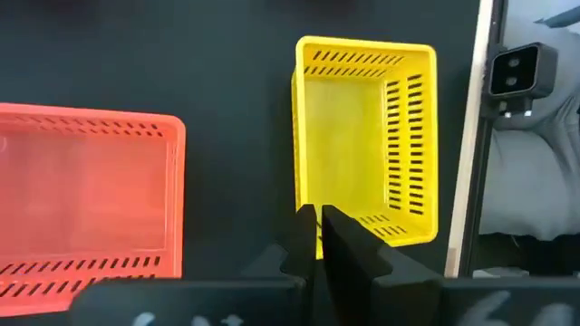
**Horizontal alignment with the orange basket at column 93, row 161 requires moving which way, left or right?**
Left.

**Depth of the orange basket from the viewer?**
Close to 21.6 cm.

